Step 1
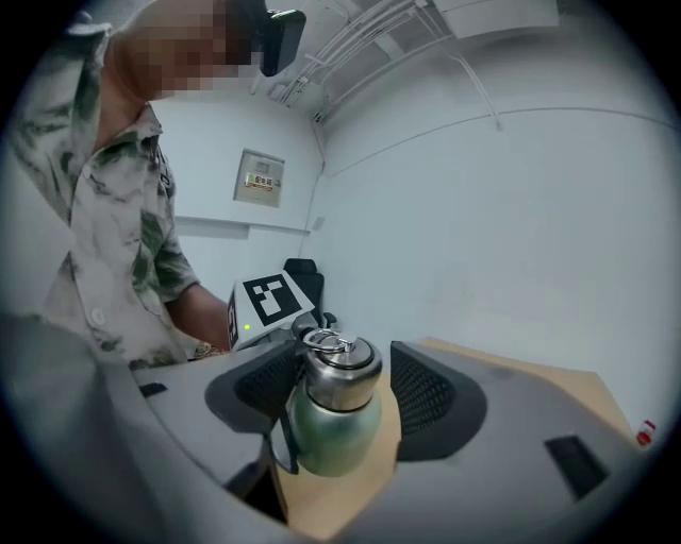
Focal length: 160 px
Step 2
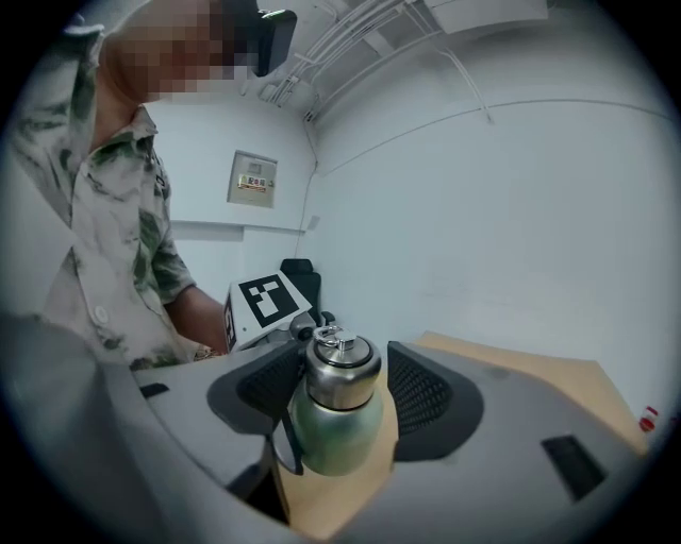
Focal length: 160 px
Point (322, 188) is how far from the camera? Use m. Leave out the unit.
1.96
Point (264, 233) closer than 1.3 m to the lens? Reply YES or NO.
NO.
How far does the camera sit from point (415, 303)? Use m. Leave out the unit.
1.11
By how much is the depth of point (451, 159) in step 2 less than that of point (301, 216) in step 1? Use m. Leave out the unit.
1.13
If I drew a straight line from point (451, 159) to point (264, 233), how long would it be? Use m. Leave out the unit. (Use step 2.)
1.95
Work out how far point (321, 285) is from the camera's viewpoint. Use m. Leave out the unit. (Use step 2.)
1.97
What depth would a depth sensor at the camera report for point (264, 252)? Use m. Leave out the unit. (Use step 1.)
1.79
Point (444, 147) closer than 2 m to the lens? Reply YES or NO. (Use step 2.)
YES.
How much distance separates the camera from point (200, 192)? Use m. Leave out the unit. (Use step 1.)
1.24
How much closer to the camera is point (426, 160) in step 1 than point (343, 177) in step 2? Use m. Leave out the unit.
0.63
